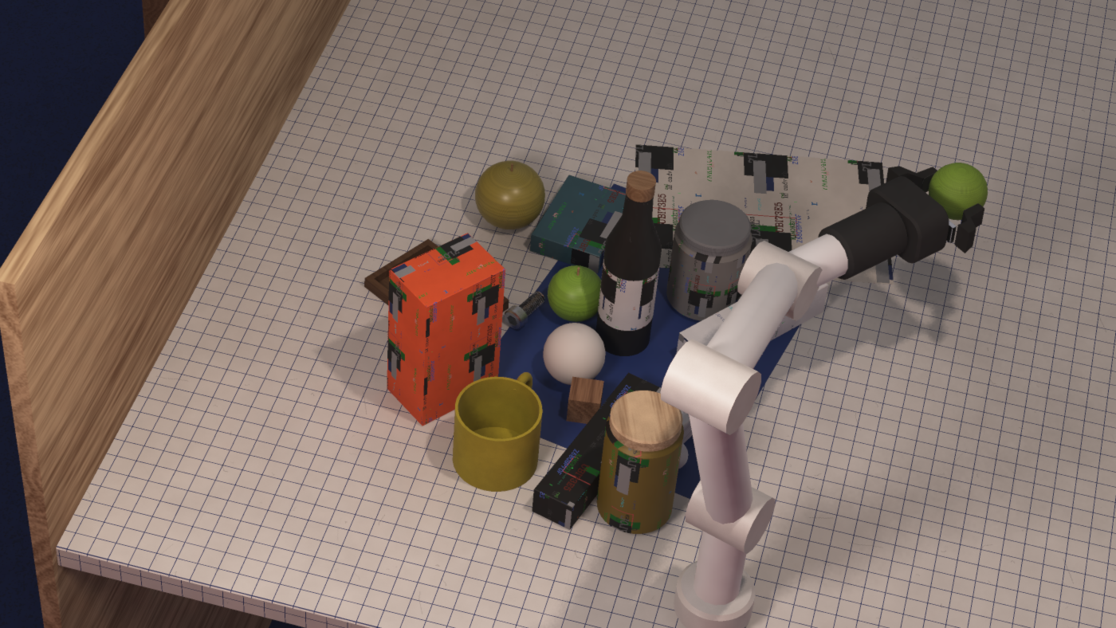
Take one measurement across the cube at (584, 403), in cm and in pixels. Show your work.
Real size ≈ 4.6 cm
Endpoints: (582, 422), (588, 378)
Size in the image = √((588 - 582)² + (422 - 378)²) = 44 px
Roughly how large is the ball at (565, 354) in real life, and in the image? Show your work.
Real size ≈ 6.5 cm
Endpoints: (544, 360), (603, 345)
Size in the image = √((603 - 544)² + (360 - 345)²) = 61 px
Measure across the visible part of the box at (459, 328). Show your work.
Real size ≈ 11.7 cm
Endpoints: (388, 327), (501, 330)
Size in the image = √((501 - 388)² + (330 - 327)²) = 113 px
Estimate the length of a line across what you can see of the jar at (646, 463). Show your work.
Real size ≈ 7.6 cm
Endpoints: (601, 456), (678, 468)
Size in the image = √((678 - 601)² + (468 - 456)²) = 78 px
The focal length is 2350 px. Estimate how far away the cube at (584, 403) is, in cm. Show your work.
Distance = focal length · real size / size in the image = 2350 · 4.6 / 44 = 245.7 cm
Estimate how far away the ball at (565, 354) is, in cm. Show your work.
Distance = focal length · real size / size in the image = 2350 · 6.5 / 61 = 250.4 cm
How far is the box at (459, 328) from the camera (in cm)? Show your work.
Distance = focal length · real size / size in the image = 2350 · 11.7 / 113 = 243.3 cm
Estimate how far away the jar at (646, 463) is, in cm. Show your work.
Distance = focal length · real size / size in the image = 2350 · 7.6 / 78 = 229.0 cm
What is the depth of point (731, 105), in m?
2.874
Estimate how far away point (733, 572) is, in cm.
225.0
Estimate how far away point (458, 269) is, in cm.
238.2
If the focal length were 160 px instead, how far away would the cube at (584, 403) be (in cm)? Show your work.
Distance = focal length · real size / size in the image = 160 · 4.6 / 44 = 16.7 cm
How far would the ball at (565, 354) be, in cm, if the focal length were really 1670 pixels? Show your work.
Distance = focal length · real size / size in the image = 1670 · 6.5 / 61 = 178.0 cm
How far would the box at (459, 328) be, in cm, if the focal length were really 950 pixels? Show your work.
Distance = focal length · real size / size in the image = 950 · 11.7 / 113 = 98.4 cm
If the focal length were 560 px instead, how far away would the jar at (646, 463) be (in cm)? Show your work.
Distance = focal length · real size / size in the image = 560 · 7.6 / 78 = 54.6 cm
